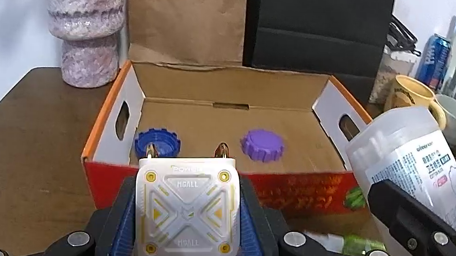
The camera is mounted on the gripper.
I need the round purple-rimmed lid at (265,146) at the blue ridged cap at (165,140). Do I move it left or right in the picture?
=> Left
If the robot picked up the cardboard box at (215,106) and carried it over to the round purple-rimmed lid, would it move up or down in the image?
=> Down
Is the measured width of the round purple-rimmed lid below 100 mm?
=> Yes
